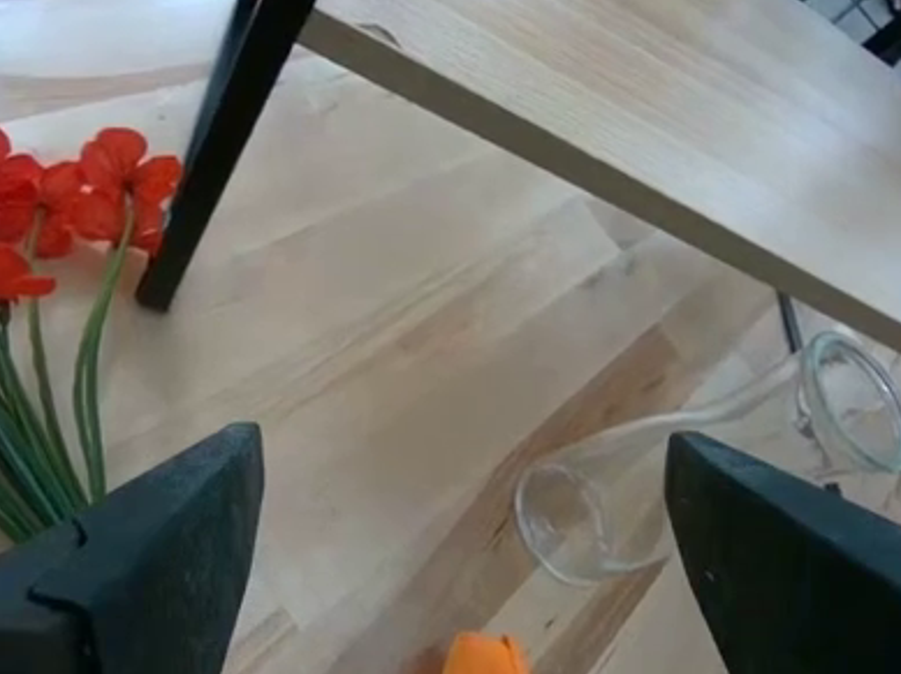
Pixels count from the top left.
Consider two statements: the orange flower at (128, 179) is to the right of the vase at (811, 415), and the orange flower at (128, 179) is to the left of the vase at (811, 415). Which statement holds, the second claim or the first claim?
the second claim
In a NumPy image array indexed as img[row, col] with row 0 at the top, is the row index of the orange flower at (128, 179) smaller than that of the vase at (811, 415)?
yes
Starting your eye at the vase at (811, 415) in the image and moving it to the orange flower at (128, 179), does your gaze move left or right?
left
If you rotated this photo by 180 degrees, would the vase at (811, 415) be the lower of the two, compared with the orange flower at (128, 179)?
no
